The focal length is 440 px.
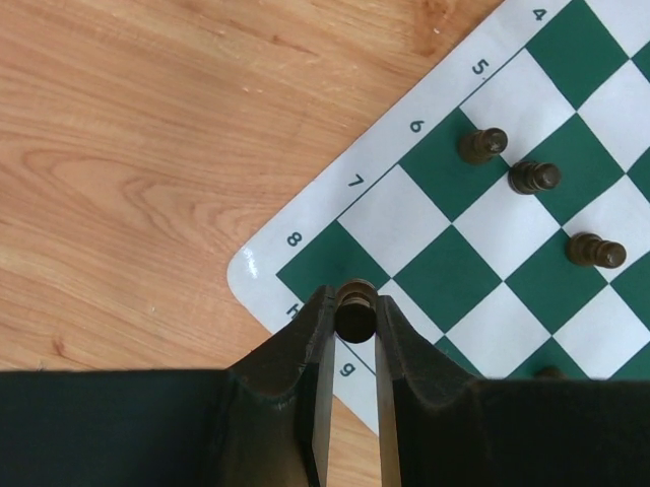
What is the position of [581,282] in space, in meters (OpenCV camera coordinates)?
(0.122, 0.019, 0.198)

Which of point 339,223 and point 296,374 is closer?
point 296,374

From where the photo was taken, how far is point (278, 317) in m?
0.20

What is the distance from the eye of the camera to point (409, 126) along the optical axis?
0.19 meters

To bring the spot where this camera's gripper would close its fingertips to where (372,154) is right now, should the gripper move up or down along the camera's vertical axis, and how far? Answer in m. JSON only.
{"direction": "up", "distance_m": 0.059}

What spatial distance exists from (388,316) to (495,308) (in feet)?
0.35

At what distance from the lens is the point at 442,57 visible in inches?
7.51

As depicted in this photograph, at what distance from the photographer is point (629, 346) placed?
7.92 inches

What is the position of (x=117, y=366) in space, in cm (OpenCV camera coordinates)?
(-9.5, 5.7, 20.7)

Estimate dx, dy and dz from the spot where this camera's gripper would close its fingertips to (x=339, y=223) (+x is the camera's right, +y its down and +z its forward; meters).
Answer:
(-0.003, -0.029, 0.049)

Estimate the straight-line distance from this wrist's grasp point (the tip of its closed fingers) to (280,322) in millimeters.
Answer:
64

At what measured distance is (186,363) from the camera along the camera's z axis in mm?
206

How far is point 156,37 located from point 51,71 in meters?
0.05

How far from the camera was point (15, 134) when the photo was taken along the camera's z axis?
0.20 m

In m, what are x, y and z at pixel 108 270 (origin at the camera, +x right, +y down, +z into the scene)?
(-0.096, 0.012, 0.202)

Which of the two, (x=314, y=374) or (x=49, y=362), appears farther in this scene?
(x=49, y=362)

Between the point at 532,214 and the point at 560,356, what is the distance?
71 millimetres

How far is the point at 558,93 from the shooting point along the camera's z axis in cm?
18.9

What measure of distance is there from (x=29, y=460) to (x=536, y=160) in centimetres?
20.6

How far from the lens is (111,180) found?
19.8 cm

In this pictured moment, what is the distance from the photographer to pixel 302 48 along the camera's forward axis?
0.19m

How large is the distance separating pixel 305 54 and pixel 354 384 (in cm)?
15.1

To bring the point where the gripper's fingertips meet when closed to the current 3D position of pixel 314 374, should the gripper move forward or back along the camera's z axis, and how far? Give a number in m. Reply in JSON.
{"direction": "back", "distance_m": 0.069}

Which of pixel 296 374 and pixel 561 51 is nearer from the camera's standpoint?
pixel 296 374

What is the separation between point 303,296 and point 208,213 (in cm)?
5.6
